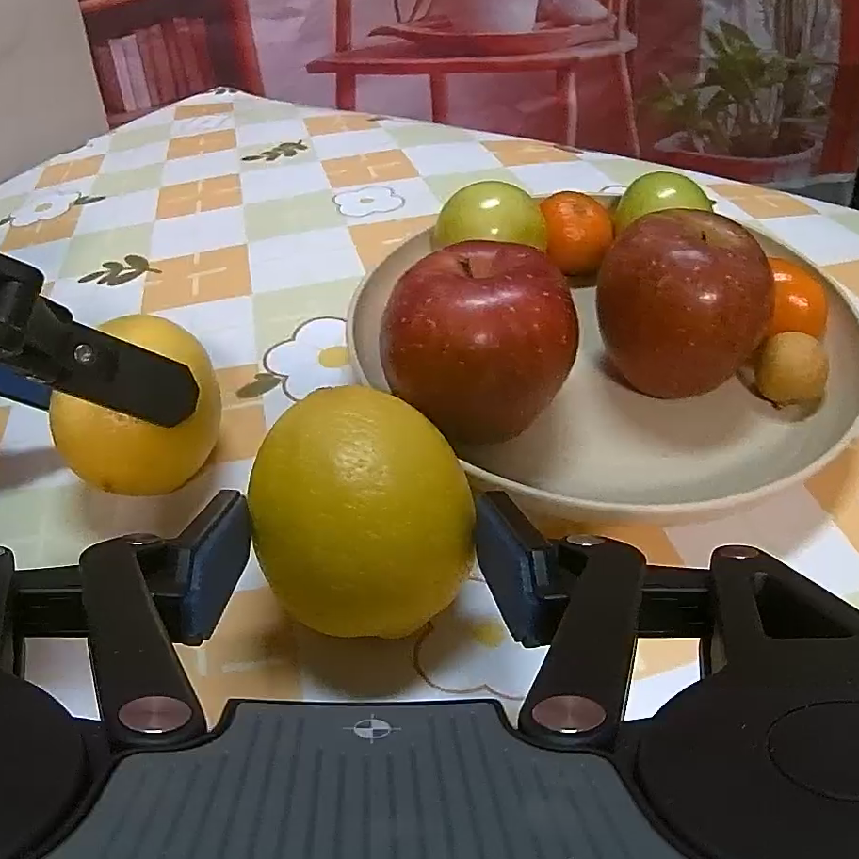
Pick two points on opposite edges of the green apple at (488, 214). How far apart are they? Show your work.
Real size: about 4.2 cm
Edge pixels: (439, 213), (542, 216)
Size in the image = sqrt((542 - 439)^2 + (216 - 213)^2) = 103 px
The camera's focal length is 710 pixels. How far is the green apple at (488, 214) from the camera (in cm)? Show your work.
Depth = focal length * real size / size in the image = 710 * 4.2 / 103 = 29.0 cm
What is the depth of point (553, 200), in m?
0.30
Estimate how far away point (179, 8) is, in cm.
78.3
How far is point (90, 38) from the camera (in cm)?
78.5
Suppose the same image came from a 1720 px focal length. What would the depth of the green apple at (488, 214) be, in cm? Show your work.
Depth = focal length * real size / size in the image = 1720 * 4.2 / 103 = 70.1 cm
